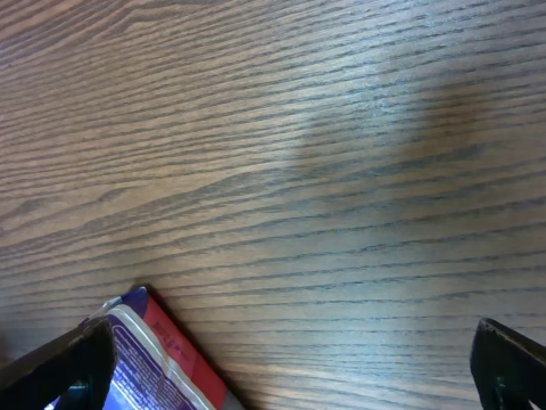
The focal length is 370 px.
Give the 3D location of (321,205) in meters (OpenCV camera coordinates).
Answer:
(0.024, 0.000, 0.179)

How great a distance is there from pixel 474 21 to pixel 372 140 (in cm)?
5.8

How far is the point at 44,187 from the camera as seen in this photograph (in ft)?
0.80

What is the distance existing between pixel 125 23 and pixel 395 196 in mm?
156

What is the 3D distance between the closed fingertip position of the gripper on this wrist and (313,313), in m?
0.11

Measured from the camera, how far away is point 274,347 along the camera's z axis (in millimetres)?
218

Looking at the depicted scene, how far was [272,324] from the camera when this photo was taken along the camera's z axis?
21.3cm

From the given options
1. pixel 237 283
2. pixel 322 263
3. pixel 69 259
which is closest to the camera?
pixel 322 263

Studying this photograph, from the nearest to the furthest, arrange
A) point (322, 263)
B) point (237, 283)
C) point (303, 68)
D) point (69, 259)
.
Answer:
point (303, 68), point (322, 263), point (237, 283), point (69, 259)

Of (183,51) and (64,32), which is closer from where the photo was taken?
(183,51)

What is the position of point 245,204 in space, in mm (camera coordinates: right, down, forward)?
(-14, 0, 194)

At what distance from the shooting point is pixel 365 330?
192 millimetres

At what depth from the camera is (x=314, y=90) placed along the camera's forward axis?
0.16 m

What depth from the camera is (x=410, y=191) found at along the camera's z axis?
0.16 m

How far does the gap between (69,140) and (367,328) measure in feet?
0.66

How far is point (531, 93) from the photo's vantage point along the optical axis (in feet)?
0.44

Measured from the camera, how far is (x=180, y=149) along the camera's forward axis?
19.8 centimetres

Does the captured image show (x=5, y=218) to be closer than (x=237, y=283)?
No

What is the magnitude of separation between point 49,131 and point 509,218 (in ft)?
0.82

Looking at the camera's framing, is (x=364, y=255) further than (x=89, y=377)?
Yes

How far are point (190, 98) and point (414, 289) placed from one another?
0.14 m

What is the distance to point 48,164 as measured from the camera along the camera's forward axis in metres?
0.23

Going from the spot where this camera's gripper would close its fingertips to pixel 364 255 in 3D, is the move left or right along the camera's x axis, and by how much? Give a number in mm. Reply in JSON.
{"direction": "right", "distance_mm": 40}

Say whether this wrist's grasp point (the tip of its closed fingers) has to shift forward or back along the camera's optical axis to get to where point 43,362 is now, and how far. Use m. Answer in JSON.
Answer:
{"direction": "back", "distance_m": 0.023}

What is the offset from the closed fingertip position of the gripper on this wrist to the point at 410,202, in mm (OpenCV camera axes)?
(57, -36, 69)

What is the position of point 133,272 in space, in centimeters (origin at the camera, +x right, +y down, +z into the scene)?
(-8.8, 4.3, 23.9)

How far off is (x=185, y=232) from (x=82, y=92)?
0.10 meters
